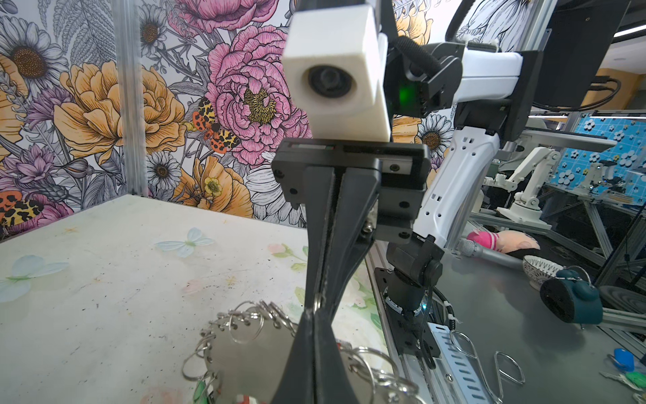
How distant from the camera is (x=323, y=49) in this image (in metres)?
0.076

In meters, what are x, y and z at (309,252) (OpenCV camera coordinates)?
(-0.003, 0.029, 0.121)

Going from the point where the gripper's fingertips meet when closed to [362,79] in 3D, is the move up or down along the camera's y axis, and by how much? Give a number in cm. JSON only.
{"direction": "up", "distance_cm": 8.9}

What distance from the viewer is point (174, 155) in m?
0.713

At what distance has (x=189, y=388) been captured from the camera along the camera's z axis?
0.871 ft

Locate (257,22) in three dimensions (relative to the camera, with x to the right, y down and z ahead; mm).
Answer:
(-149, -423, 597)

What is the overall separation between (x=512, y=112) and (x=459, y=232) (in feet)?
1.348

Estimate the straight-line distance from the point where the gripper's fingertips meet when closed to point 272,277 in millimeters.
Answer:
391

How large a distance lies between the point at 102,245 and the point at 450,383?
2.143 ft

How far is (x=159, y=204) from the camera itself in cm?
65.2

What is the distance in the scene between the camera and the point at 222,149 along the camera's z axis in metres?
0.701

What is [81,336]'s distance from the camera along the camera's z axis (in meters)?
0.294

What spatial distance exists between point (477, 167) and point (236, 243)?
1.697 ft

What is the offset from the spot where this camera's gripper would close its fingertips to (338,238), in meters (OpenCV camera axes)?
(0.013, -0.029, 0.025)

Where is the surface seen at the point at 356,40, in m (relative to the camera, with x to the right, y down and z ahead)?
(0.013, -0.047, 0.074)

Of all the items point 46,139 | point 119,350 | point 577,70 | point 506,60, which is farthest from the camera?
point 577,70

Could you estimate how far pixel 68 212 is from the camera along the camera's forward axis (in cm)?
55.8

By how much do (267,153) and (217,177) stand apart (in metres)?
0.182

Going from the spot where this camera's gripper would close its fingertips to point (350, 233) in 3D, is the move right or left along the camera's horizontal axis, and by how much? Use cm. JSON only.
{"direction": "right", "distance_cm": 2.0}

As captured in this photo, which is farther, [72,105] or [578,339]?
[72,105]

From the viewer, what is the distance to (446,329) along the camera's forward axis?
1.363 ft

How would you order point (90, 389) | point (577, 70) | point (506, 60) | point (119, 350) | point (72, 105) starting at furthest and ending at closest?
point (577, 70) > point (72, 105) > point (506, 60) > point (119, 350) > point (90, 389)

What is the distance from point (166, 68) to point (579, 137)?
4.002 feet

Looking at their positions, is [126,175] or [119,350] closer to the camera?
[119,350]

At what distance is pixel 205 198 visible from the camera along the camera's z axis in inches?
29.51

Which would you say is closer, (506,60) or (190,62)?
(506,60)
